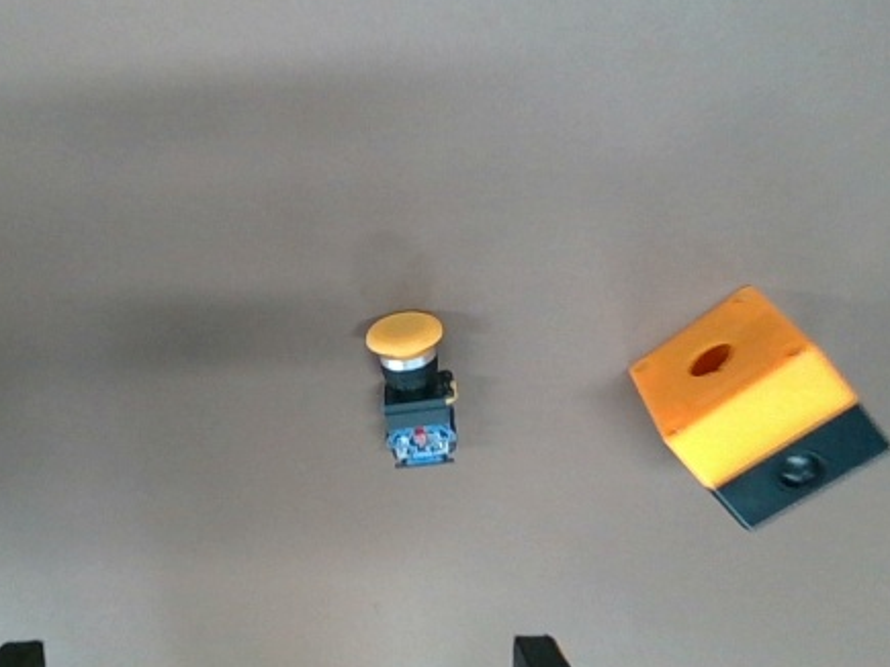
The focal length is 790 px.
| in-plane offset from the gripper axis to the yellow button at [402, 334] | right: 48 mm, then up: 47 mm |
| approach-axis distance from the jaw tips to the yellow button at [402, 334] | 235 mm |
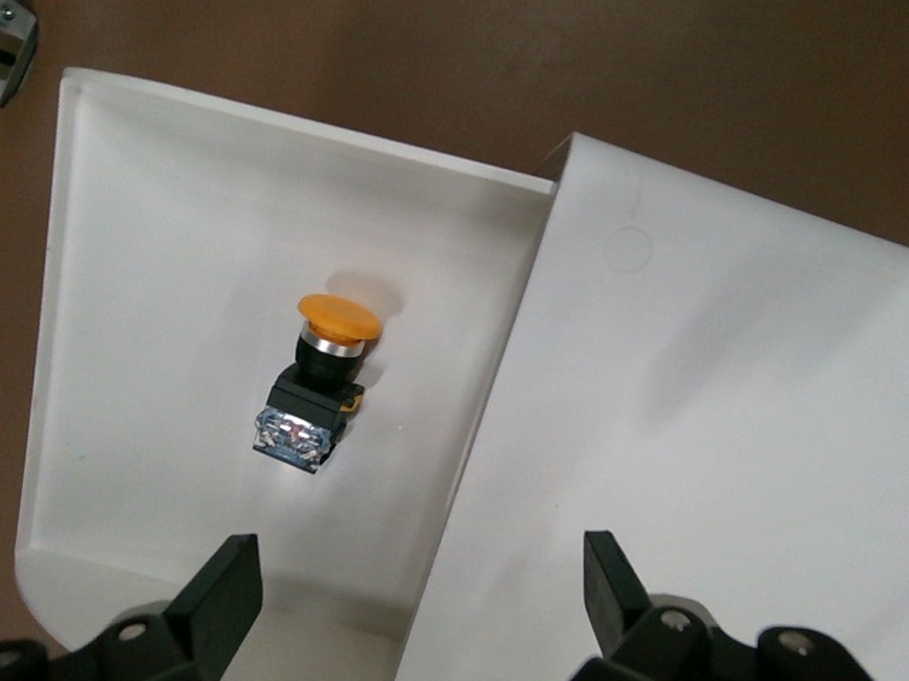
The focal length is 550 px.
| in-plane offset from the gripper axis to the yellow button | left: 41 mm, then up: 60 mm |
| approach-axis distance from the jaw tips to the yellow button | 89 mm |
